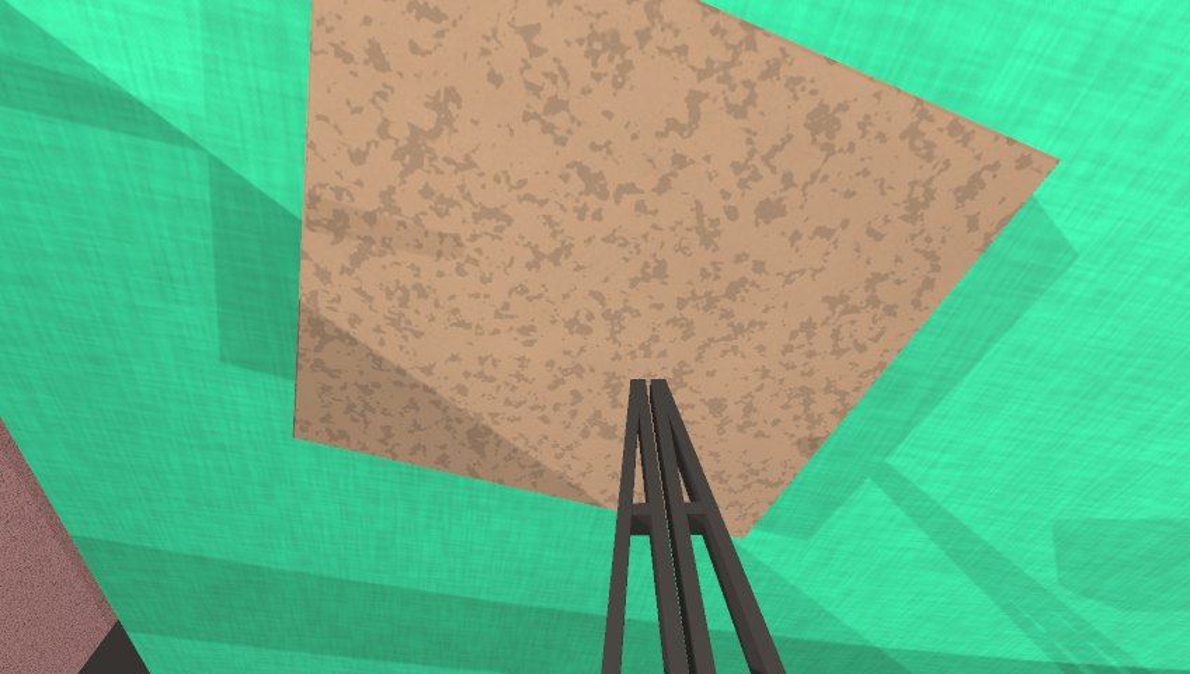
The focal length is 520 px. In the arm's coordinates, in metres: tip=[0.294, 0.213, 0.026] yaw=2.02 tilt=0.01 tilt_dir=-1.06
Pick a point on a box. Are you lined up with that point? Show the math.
Box: pixel (616, 238)
Where the gripper would land: (634, 294)
Offset right in the picture ≈ -0.005 m
Offset up in the picture ≈ 0.015 m
Picture right, in the arm's axes = (cos(yaw), sin(yaw)) = (cos(2.02), sin(2.02)) = (-0.434, 0.901)
Picture up, in the arm's axes = (-sin(yaw), cos(yaw)) = (-0.901, -0.434)
Move = offset right × picture right + offset up × picture up = -0.005 × (-0.434, 0.901) + 0.015 × (-0.901, -0.434) = (-0.011, -0.011) m
New position = tip + move = (0.294, 0.213) + (-0.011, -0.011) = (0.283, 0.202) m
Distance to move = √((-0.011)² + (-0.011)²) = 0.016 m
Lined up (within 0.02 m)? 0.016 < 0.02, so yes
